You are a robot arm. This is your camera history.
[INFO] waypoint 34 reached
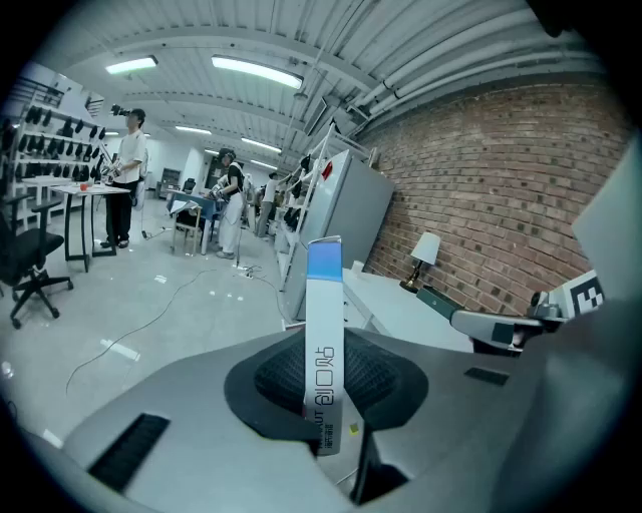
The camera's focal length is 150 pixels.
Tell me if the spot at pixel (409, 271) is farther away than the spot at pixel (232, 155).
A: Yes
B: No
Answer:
B
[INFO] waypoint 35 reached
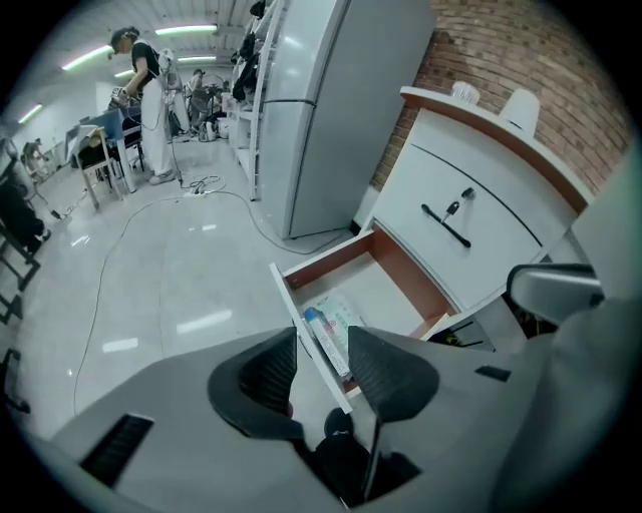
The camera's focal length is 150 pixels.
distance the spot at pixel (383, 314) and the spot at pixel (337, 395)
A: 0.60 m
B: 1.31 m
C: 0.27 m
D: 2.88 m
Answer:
C
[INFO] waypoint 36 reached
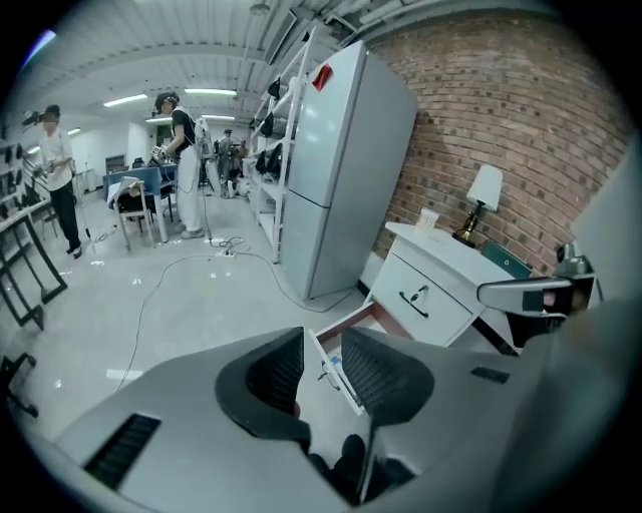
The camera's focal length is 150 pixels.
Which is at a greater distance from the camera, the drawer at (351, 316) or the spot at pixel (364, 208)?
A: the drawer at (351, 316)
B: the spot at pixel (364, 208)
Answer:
B
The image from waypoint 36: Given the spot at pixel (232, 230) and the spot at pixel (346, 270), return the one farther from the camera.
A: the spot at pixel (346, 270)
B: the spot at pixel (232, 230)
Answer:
B
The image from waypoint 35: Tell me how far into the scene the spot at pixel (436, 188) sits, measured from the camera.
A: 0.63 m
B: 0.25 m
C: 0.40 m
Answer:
B
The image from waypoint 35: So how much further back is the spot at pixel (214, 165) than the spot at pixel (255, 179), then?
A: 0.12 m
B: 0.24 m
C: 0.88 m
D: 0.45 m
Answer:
D
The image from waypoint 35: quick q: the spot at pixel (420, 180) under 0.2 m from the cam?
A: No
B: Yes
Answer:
A
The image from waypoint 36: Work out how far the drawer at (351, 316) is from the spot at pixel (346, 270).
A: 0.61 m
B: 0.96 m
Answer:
A
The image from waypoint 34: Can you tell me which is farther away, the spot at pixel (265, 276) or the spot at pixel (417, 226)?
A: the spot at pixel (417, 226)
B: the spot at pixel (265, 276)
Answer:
B
